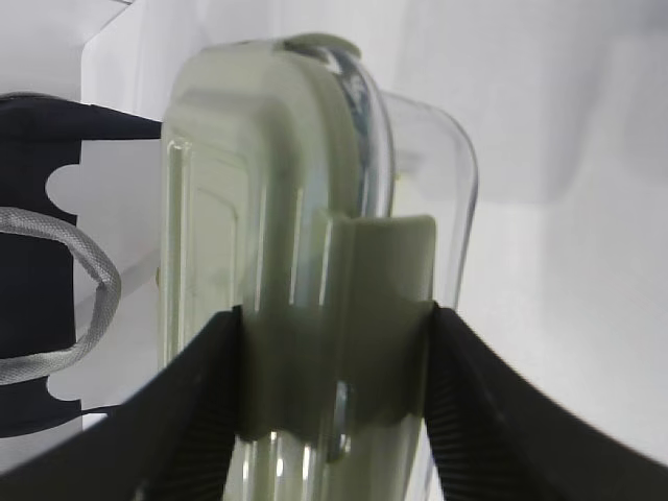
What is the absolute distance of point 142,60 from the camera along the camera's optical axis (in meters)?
0.598

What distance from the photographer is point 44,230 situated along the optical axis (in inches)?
13.36

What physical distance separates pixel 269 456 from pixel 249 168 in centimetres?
6.3

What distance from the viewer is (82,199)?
0.362 meters

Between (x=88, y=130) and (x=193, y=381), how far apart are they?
0.363 meters

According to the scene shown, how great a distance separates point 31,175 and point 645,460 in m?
0.380

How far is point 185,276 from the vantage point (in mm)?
152

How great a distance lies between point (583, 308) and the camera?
22.6 centimetres

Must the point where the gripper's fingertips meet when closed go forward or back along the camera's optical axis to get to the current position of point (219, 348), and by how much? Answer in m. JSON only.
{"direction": "back", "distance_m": 0.026}

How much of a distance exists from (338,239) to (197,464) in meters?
0.043

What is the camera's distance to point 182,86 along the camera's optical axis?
0.485 feet

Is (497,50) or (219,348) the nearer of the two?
(219,348)

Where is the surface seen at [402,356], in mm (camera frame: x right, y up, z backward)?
(14, -26, -106)

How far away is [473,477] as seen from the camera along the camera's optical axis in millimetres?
81

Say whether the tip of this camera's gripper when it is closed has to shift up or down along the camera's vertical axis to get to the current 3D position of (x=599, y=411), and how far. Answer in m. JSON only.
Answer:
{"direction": "down", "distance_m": 0.052}

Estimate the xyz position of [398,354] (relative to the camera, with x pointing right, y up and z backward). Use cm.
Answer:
(1.3, -2.5, -10.5)

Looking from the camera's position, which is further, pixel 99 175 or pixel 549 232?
pixel 99 175

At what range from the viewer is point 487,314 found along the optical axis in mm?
261

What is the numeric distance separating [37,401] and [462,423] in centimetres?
38.6

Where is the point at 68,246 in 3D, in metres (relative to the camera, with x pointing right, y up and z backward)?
(-0.178, -0.010, -0.344)

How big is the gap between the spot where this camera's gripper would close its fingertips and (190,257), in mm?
52

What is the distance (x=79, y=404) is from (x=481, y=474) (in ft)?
1.321

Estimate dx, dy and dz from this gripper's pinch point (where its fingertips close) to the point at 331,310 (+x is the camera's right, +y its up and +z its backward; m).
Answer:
(0.000, 0.010, 0.024)

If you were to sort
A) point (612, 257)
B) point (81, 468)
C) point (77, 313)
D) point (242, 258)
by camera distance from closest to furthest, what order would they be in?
point (81, 468), point (242, 258), point (612, 257), point (77, 313)

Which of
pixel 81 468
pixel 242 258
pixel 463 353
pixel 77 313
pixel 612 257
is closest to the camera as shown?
pixel 81 468

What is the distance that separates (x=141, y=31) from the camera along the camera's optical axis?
1.967 feet
